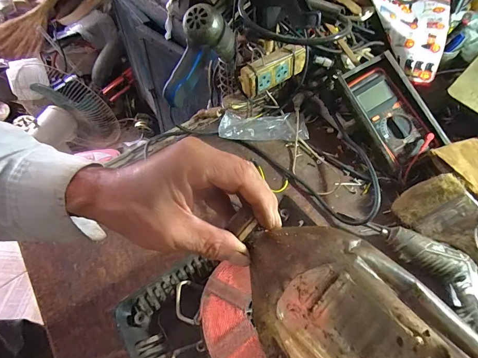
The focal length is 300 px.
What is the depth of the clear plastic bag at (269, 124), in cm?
60.2
